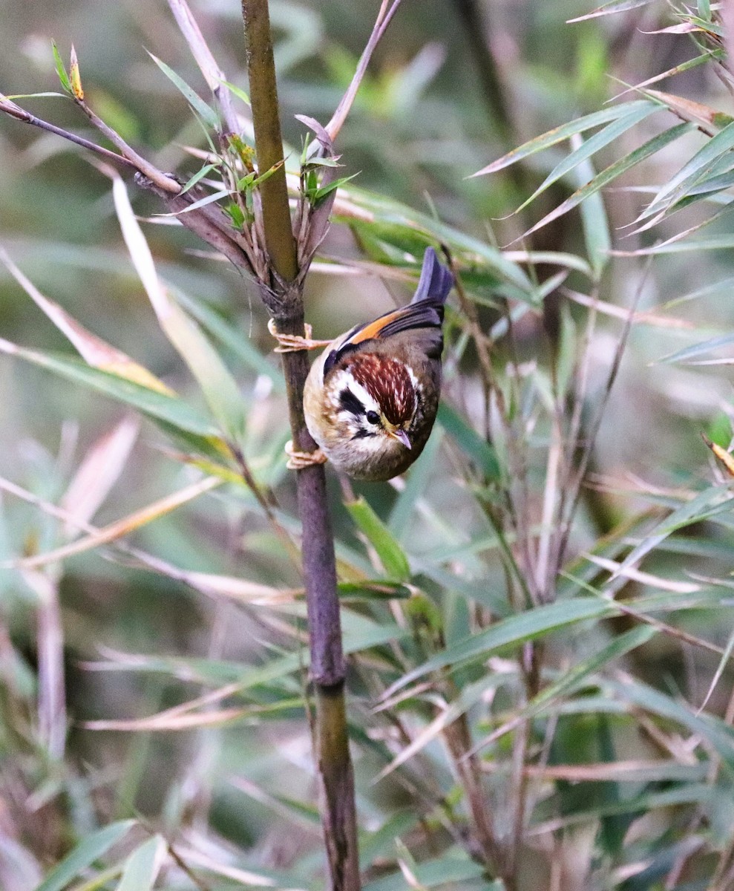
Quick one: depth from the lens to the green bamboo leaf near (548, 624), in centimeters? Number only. 44
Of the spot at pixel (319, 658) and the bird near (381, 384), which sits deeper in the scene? bird near (381, 384)
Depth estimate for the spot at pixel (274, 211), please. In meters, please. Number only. 0.38
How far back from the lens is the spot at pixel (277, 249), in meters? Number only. 0.38
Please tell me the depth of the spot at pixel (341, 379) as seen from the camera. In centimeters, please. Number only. 52
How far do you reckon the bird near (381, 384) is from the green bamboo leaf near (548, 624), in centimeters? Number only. 10
